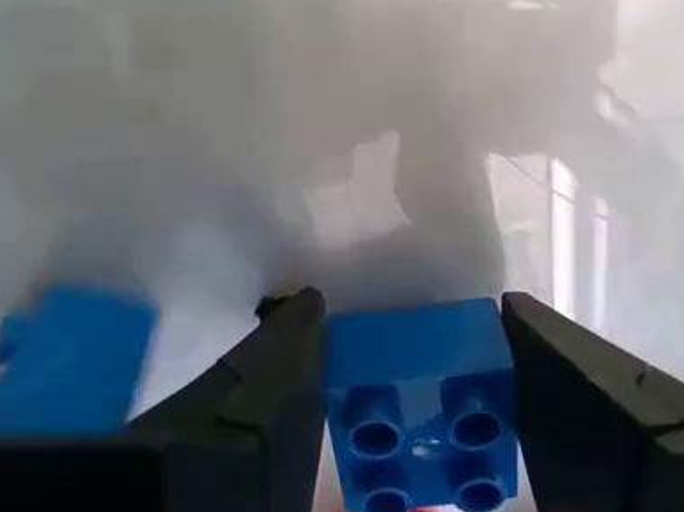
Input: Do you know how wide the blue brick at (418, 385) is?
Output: About 1 inch
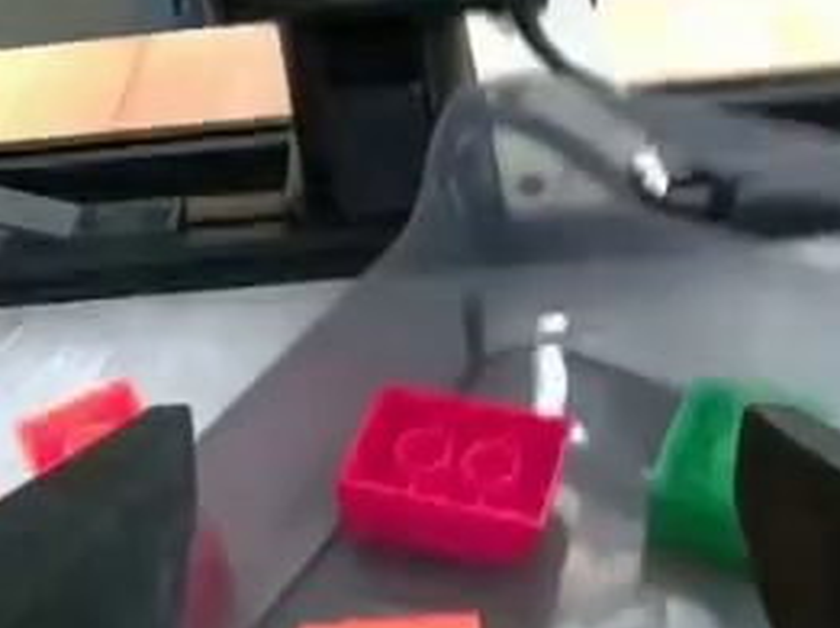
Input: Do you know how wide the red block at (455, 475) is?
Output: About 2 inches
